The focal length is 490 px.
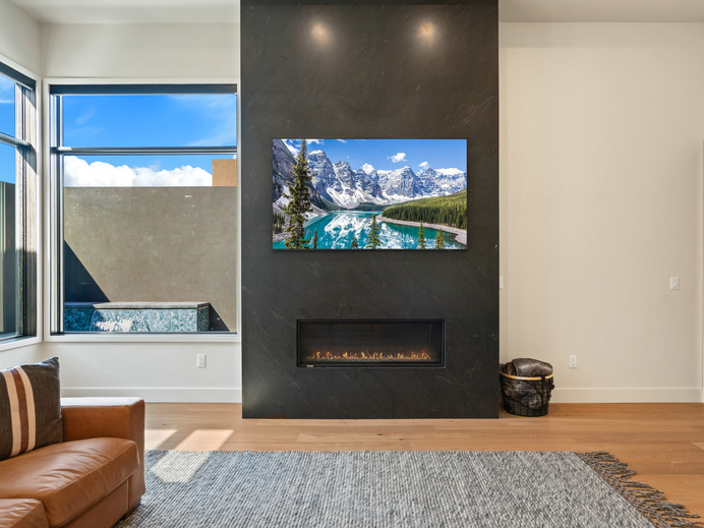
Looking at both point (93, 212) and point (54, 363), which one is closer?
point (54, 363)

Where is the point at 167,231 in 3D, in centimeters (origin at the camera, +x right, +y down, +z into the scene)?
(-158, -28, 430)

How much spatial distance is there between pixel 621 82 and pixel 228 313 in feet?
12.8

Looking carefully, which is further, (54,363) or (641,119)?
(641,119)

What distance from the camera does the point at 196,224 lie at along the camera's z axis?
14.1ft

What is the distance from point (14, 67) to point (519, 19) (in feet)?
13.3

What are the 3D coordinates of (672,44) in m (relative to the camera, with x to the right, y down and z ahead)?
(2.73, -1.87, 4.09)

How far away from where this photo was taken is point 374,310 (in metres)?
3.79

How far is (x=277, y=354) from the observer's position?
3.80 metres

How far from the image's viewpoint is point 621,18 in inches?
159

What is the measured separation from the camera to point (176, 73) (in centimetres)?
424

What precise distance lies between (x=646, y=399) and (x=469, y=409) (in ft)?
5.35

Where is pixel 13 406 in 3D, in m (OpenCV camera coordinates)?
(-1.38, 0.58, 2.07)

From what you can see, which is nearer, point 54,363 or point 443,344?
point 54,363

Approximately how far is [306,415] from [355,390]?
420 millimetres

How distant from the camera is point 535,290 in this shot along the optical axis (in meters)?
4.12

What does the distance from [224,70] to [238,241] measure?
4.74ft

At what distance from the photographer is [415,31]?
3.71 m

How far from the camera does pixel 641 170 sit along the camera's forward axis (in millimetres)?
4090

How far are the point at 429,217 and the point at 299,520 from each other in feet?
7.56

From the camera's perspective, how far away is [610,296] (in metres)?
4.11
